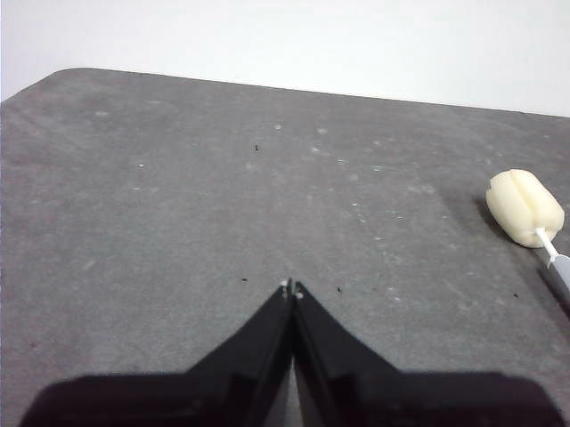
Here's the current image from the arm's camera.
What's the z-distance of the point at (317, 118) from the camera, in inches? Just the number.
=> 24.1
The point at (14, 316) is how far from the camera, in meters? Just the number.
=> 0.250
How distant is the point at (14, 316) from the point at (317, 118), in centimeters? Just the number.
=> 46.7
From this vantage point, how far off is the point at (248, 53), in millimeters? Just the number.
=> 683
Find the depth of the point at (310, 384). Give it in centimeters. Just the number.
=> 9.3
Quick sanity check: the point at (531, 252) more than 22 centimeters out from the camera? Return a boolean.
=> True
